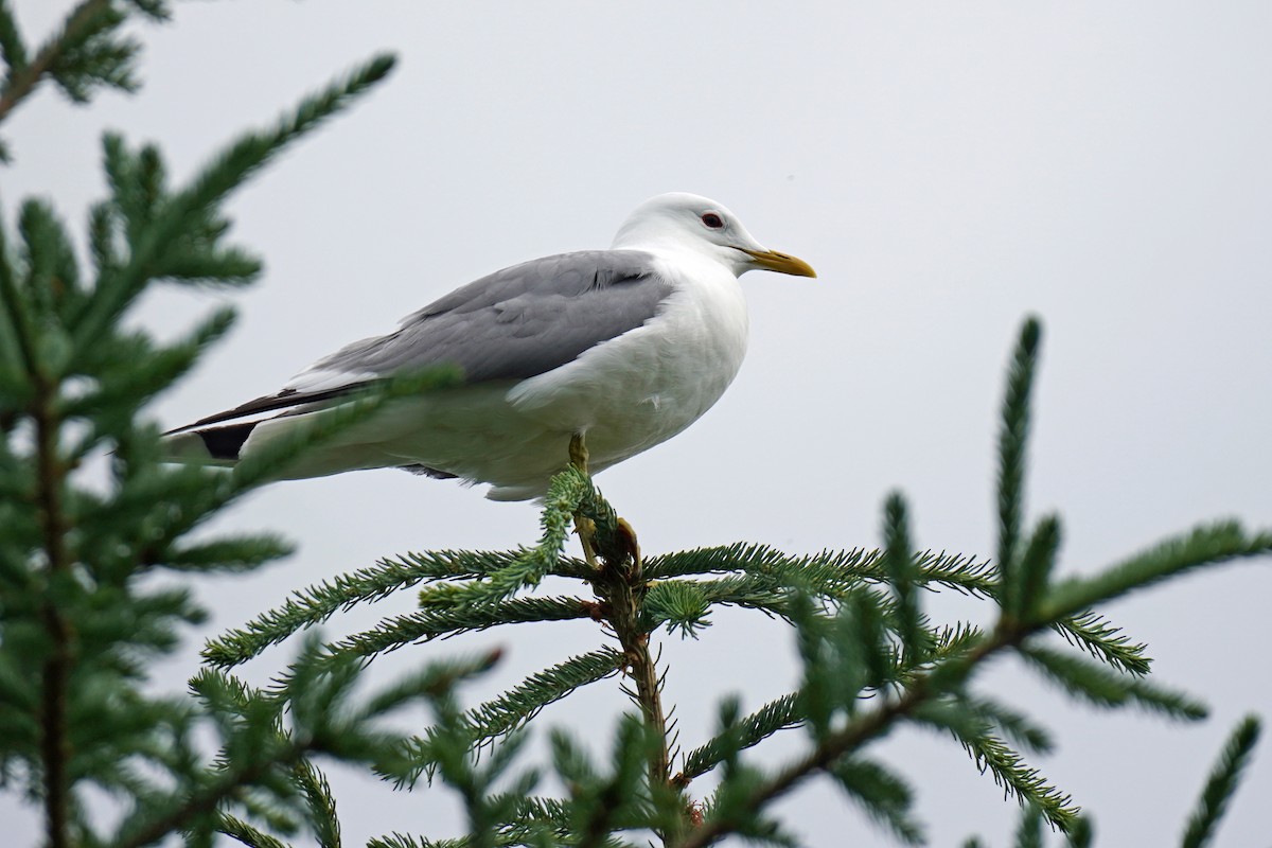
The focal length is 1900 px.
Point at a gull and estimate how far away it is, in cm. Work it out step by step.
Location: (530, 360)
Opposite edges: (170, 457), (810, 268)
Size in the image = √((810 - 170)² + (457 - 268)²) = 667 px
Real size ≈ 40.0 cm
Depth = focal length · real size / size in the image = 1900 · 40.0 / 667 = 113.9 cm
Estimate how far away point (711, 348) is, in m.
1.16
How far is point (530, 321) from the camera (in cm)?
112.4
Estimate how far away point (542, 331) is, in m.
1.12
